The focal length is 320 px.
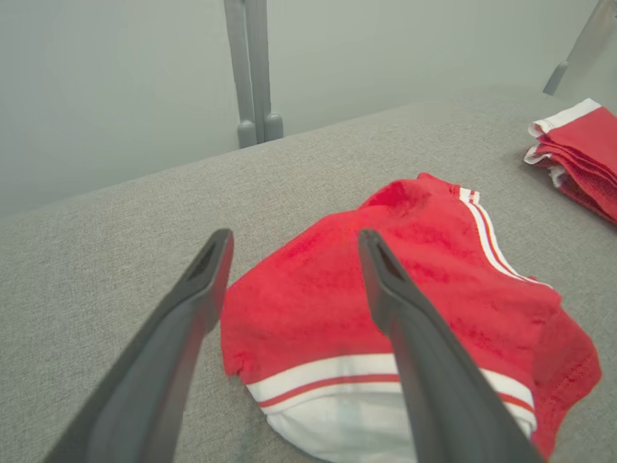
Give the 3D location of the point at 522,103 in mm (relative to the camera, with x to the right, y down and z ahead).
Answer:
(342, -205, 513)

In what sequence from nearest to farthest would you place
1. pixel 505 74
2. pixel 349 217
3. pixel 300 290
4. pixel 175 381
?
pixel 175 381 < pixel 300 290 < pixel 349 217 < pixel 505 74

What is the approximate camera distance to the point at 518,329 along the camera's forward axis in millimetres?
162

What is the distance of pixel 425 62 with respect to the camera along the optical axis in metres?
0.80

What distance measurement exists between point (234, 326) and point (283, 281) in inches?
1.64

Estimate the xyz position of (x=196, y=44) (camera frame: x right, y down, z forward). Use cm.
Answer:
(-19.6, -32.9, 52.3)

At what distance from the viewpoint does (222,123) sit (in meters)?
0.65

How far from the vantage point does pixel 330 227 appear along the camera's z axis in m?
0.24

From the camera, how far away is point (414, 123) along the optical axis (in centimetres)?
45.5

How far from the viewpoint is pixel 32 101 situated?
0.46 meters

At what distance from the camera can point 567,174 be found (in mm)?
346

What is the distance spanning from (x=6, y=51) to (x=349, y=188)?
530mm

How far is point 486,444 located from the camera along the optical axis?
2.03 inches

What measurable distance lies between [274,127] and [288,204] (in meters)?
0.46

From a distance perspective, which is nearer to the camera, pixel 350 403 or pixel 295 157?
pixel 350 403

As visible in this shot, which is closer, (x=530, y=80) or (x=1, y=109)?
(x=1, y=109)

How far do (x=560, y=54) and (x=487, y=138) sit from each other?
0.94 metres

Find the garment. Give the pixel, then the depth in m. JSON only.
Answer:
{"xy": [299, 308], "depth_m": 0.201}
